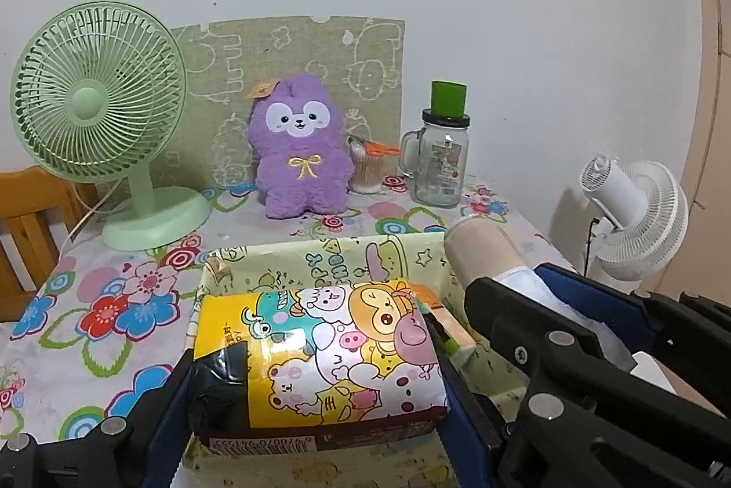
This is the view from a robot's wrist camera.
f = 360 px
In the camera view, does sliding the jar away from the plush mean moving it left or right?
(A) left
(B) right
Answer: B
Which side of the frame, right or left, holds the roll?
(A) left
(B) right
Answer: B
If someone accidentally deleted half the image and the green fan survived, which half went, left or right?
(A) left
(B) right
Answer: B
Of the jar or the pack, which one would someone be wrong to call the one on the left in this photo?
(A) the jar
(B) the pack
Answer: A
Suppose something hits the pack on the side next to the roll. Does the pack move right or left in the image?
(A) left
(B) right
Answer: A
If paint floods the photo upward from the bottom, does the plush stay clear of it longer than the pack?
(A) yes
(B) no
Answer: A
